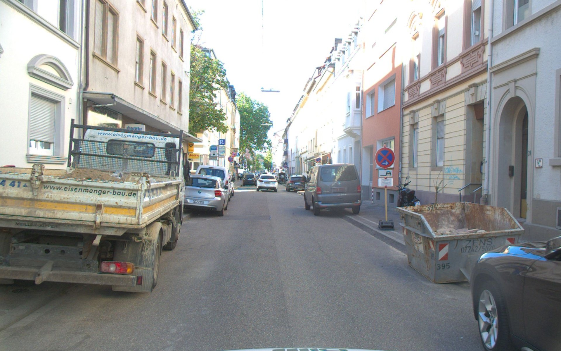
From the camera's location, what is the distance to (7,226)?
429 centimetres

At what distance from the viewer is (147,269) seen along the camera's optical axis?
5.89m

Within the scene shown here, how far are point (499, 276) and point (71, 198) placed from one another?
4116mm

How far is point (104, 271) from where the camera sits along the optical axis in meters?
5.11

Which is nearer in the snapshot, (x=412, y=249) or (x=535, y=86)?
(x=412, y=249)

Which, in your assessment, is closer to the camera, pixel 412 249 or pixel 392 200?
pixel 412 249

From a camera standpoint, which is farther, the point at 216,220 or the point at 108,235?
the point at 216,220

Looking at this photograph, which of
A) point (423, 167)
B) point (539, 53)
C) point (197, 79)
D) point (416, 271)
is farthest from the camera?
point (197, 79)

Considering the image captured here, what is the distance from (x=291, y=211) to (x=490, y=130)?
978 centimetres

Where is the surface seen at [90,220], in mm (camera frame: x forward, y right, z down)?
(4707, -1940, 459)

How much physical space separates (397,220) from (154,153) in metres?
9.70

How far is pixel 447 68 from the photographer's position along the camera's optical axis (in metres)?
15.8

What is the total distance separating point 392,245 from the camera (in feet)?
36.9

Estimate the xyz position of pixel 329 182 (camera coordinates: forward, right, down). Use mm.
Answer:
(18371, 1739, 351)

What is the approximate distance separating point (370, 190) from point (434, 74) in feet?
39.9

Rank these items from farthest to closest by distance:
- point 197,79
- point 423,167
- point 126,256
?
1. point 197,79
2. point 423,167
3. point 126,256

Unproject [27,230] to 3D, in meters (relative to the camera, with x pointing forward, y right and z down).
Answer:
(4.66, -2.55, 0.55)

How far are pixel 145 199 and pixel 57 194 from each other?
85 centimetres

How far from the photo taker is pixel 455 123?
49.7 ft

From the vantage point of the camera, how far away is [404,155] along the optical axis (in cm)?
2054

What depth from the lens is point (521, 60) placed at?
36.9 feet

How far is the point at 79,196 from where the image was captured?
4.68m

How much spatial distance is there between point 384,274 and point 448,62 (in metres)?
10.2
